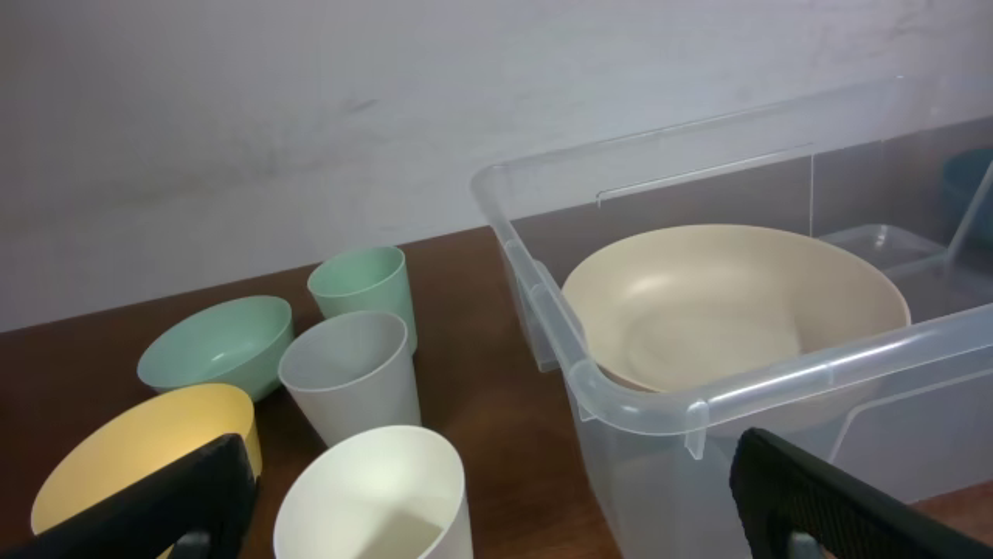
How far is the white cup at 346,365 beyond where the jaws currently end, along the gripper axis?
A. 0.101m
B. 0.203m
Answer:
B
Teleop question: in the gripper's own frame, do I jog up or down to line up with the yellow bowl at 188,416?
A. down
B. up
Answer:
A
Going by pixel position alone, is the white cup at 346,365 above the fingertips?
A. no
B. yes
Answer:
B
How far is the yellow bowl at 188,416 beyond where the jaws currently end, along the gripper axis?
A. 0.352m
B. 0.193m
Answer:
B
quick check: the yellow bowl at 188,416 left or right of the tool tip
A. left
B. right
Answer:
A
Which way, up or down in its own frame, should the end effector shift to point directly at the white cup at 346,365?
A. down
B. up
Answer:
A
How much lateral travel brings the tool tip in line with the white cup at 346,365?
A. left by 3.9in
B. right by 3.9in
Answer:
A
